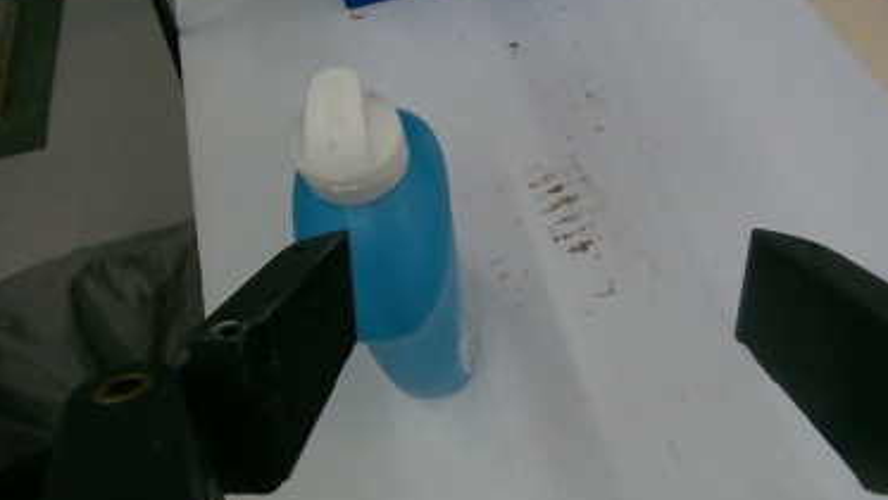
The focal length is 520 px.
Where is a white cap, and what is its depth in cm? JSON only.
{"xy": [346, 139], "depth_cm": 13.9}
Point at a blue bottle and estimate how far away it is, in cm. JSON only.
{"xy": [372, 191], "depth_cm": 14.9}
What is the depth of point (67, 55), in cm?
130.5
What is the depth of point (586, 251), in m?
0.331
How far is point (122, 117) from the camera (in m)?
1.213
